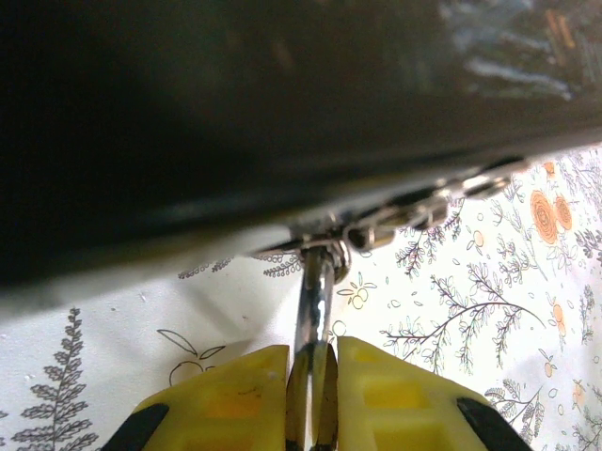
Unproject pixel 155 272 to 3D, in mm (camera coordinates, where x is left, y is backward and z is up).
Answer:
(38, -92, -12)

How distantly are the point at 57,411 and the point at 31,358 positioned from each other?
12 millimetres

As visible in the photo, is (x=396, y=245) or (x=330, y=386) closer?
(x=330, y=386)

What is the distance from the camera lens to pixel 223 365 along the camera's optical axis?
78 millimetres

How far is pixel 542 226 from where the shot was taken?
0.246 meters

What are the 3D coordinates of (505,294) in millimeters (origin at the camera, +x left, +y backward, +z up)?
(-108, -196, -37)

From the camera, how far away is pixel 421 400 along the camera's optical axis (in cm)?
7.0

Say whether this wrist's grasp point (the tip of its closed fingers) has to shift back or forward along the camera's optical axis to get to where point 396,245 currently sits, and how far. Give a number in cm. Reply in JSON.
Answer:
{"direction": "forward", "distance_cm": 5.7}

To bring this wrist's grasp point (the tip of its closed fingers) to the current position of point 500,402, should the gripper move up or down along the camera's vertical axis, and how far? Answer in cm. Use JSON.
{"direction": "down", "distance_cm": 4.9}

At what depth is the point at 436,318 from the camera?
15.6 cm

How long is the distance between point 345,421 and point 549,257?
0.791 feet

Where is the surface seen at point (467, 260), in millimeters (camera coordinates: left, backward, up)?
(-80, -180, -17)

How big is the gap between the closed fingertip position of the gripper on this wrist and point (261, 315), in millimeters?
21

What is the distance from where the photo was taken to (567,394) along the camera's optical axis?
214mm

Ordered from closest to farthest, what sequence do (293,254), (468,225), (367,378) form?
(367,378), (293,254), (468,225)

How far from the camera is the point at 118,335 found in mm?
84

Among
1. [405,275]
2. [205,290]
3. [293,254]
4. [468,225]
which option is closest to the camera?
[205,290]

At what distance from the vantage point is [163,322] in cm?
9.1

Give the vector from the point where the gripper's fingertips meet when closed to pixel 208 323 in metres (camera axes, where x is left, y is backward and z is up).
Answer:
(0.027, -0.004, 0.008)

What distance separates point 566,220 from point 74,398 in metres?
0.323

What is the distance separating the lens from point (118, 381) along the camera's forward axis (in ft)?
0.269

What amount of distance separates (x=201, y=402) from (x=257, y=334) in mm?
36

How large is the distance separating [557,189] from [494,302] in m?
0.152

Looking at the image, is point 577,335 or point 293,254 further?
point 577,335

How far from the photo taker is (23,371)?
0.073 metres

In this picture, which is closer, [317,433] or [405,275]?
[317,433]
